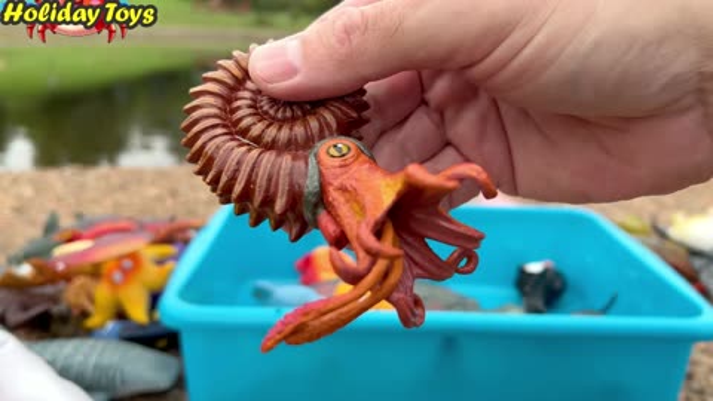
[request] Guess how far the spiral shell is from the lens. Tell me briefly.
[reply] About 31.9 cm.
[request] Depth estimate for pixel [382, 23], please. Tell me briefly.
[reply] 34.5 cm, roughly.
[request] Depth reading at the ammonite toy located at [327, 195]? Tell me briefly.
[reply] Estimated at 29.9 cm.
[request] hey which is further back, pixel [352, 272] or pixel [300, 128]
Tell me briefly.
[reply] That's pixel [300, 128].
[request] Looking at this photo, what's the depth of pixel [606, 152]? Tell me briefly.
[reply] It's roughly 41.9 cm from the lens.
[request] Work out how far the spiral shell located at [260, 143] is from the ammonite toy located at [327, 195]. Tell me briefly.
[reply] Approximately 3.4 cm.
